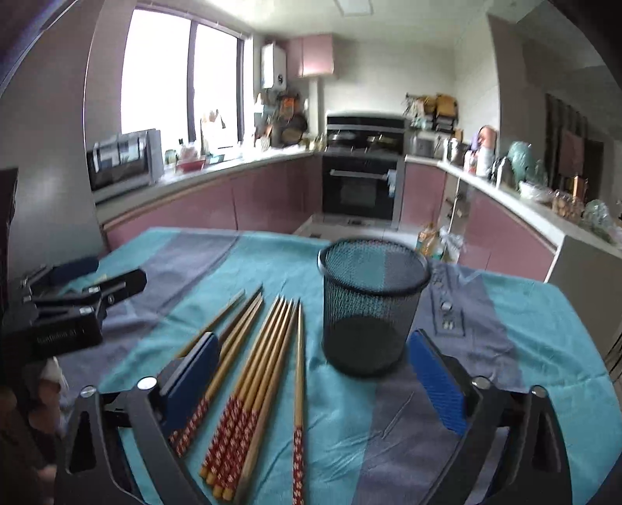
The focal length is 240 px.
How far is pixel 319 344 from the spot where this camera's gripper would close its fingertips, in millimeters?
110

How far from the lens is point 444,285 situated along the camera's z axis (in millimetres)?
301

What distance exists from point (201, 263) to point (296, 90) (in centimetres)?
295.5

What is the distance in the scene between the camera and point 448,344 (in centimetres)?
21.6

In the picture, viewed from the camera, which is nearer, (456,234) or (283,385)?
(283,385)

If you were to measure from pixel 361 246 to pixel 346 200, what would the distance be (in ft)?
7.632

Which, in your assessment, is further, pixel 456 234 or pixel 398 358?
pixel 456 234

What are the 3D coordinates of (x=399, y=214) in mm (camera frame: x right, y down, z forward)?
(887, -561, 2297)

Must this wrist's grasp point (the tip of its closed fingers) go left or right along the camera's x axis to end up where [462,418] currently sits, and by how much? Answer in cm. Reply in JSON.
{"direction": "right", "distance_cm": 5.0}

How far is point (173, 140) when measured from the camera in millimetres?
1345

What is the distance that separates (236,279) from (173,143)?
1597 millimetres

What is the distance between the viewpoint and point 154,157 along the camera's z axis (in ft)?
2.530

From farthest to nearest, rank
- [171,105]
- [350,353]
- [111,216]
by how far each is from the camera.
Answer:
[171,105], [111,216], [350,353]

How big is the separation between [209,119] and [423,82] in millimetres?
2375

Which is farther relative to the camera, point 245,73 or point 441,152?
point 441,152

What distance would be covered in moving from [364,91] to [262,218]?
2090 millimetres

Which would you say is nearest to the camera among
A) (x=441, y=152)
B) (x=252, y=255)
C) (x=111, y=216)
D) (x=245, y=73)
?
(x=252, y=255)

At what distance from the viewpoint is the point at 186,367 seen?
7.7 centimetres

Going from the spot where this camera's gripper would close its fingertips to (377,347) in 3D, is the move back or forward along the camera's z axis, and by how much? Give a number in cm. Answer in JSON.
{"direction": "forward", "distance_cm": 4.7}

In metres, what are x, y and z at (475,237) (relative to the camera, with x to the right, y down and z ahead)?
(0.843, -0.163, 1.023)

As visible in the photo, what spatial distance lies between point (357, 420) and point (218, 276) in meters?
0.276

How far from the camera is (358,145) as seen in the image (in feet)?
7.387

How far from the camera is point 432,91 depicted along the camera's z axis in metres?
1.921

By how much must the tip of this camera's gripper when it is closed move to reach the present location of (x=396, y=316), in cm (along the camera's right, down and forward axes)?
(5.8, -0.3, 2.9)

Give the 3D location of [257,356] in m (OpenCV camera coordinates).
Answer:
(-0.053, 0.084, 0.212)

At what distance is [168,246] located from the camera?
42.6 cm

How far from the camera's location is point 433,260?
350 millimetres
